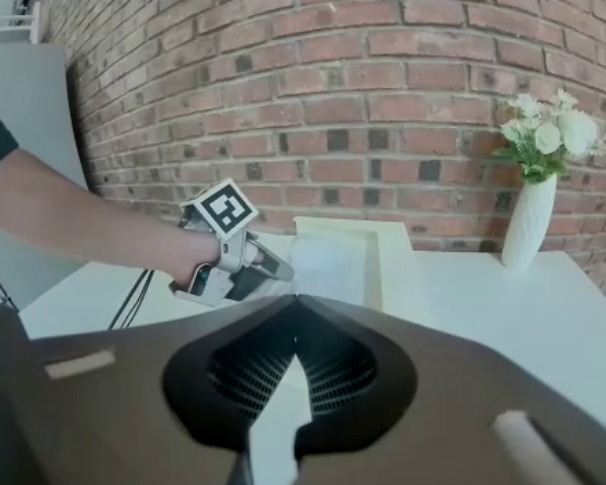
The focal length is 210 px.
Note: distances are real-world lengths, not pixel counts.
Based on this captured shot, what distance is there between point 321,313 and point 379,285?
0.24 metres

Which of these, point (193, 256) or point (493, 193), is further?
point (493, 193)

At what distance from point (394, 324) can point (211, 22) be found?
1.903 ft

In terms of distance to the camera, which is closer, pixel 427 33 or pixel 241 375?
pixel 241 375

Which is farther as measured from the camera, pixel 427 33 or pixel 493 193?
pixel 493 193

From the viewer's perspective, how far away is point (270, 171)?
43.9cm

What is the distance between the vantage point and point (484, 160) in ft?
1.01

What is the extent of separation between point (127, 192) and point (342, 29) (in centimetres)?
86.3

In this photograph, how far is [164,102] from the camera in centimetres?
40.4

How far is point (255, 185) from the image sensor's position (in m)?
0.47

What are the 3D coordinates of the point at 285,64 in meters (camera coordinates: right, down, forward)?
(-0.033, -0.333, 0.302)

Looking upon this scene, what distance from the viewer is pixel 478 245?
409 millimetres

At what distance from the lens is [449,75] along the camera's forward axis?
24.4 cm

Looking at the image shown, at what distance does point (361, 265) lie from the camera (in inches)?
16.09

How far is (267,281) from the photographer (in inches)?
13.47

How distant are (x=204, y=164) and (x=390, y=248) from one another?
1.551 feet

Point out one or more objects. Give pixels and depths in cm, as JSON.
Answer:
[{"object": "brick wall", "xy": [384, 32], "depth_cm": 23.1}, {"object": "paper", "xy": [329, 265], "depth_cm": 41.7}]

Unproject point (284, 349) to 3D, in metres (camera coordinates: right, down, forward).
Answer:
(-0.009, 0.054, 0.104)
